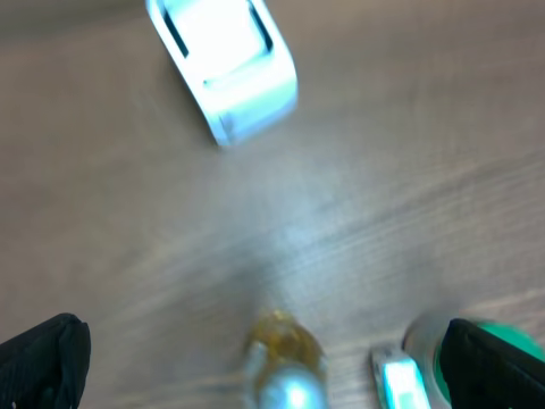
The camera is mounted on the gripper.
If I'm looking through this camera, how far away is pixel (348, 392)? Pixel (348, 392) is at a depth of 305 millimeters.
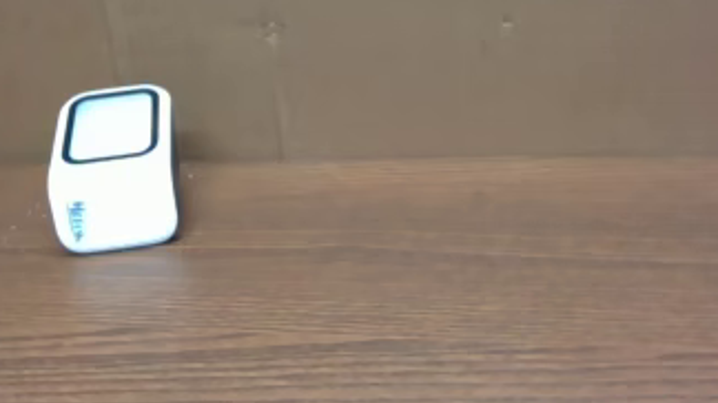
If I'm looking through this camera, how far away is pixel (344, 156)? Pixel (344, 156) is at a depth of 648 millimeters.
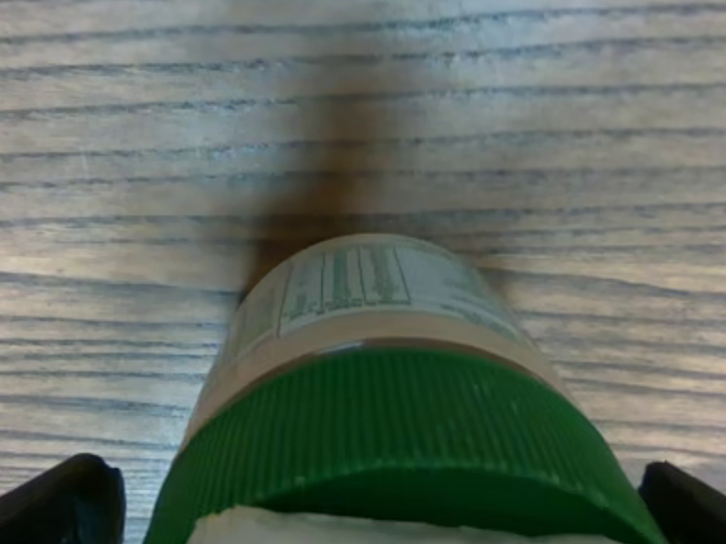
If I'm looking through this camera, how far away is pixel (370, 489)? Pixel (370, 489) is at a depth of 65 millimeters.
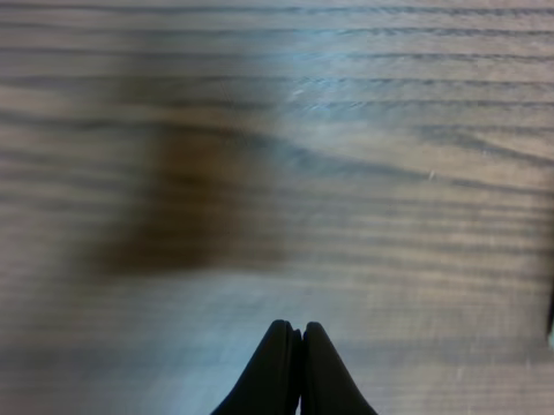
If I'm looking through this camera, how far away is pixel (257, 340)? Pixel (257, 340) is at a depth of 122 millimeters.
